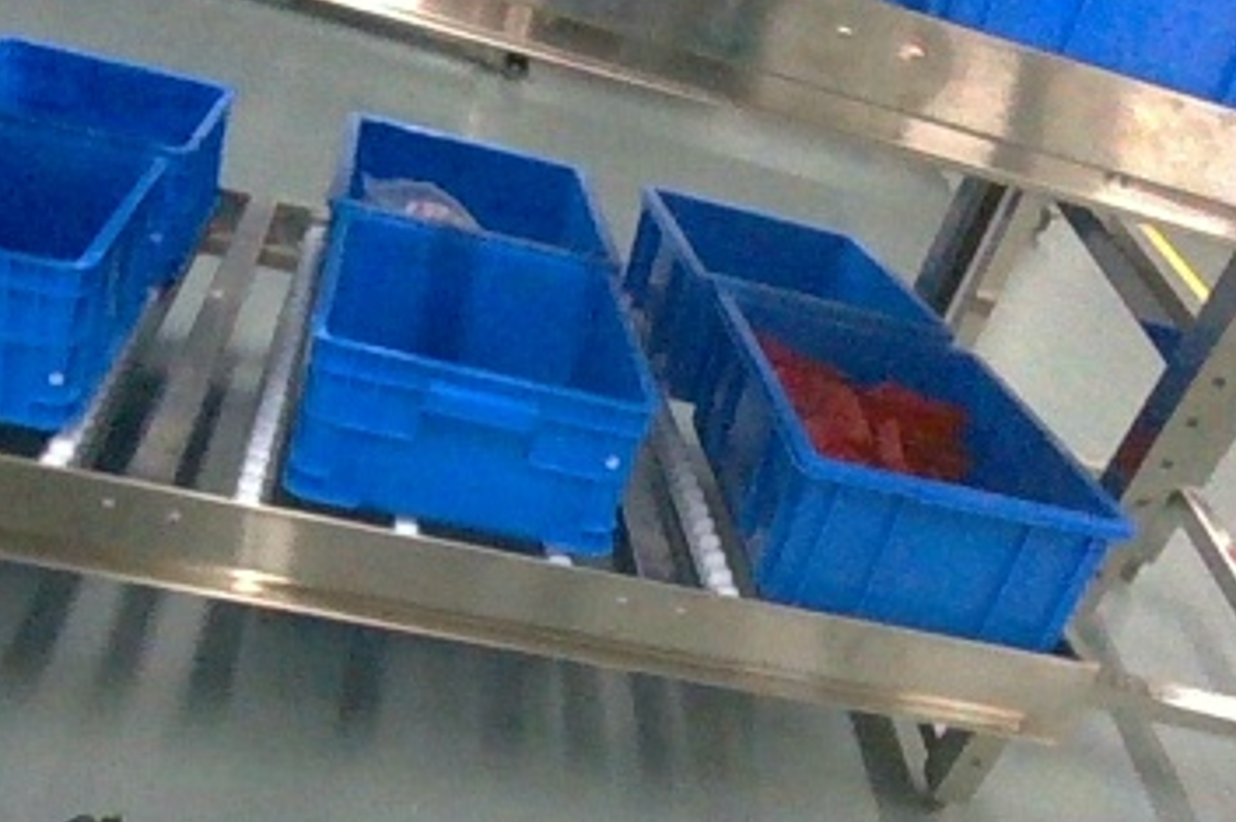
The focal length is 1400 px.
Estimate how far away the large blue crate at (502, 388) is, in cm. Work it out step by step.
Real size ≈ 30.4 cm
Edge pixels: (311, 352), (648, 417)
Size in the image = sqrt((648 - 311)^2 + (417 - 352)^2) = 343 px
Distance = focal length * real size / size in the image = 1400 * 30.4 / 343 = 124.1 cm
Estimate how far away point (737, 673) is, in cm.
139.4
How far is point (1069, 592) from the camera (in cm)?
140.6
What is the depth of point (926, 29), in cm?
101.4
